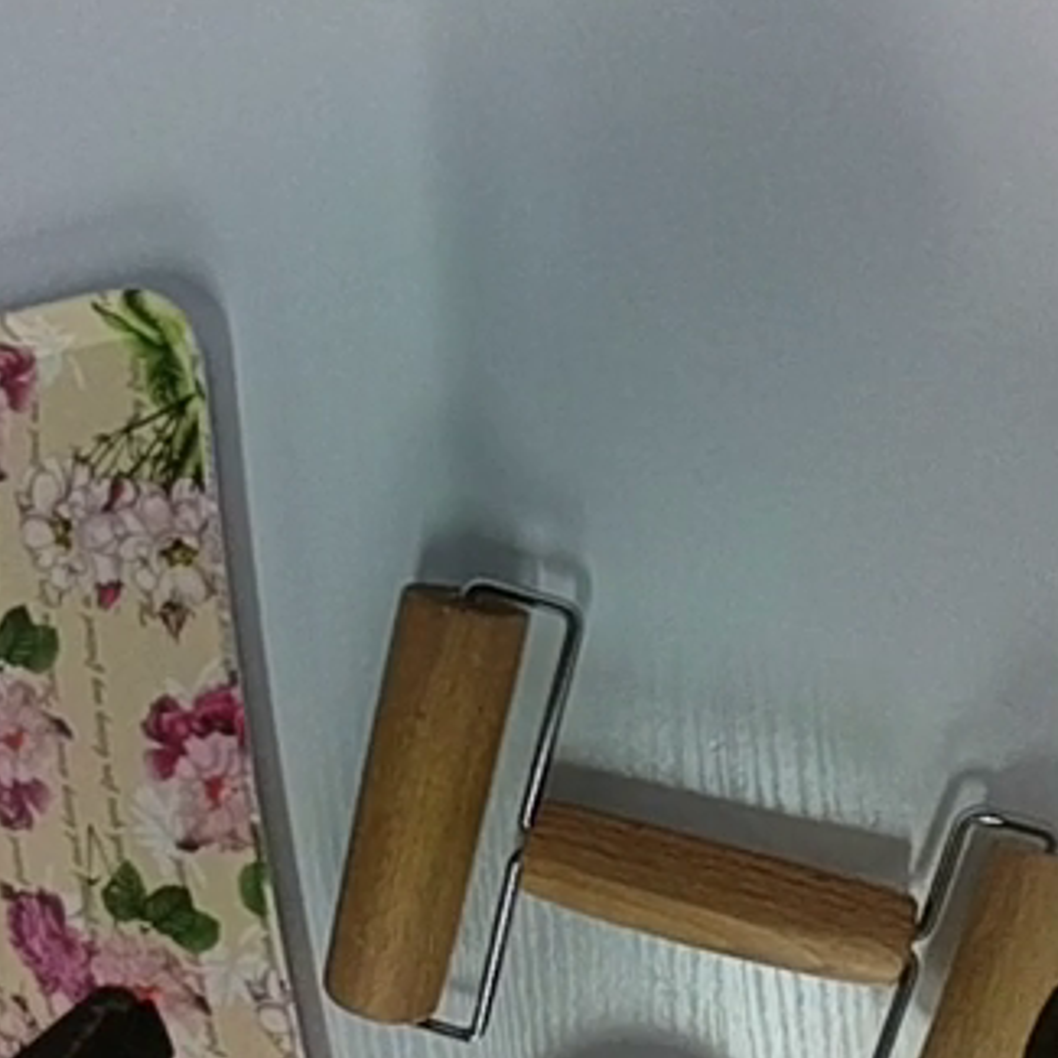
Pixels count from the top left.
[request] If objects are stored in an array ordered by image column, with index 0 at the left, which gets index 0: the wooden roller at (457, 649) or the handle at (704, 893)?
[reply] the wooden roller
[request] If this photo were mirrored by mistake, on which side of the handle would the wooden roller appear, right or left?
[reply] right
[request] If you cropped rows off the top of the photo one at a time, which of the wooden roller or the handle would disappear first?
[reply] the wooden roller
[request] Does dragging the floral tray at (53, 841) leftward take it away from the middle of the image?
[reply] yes
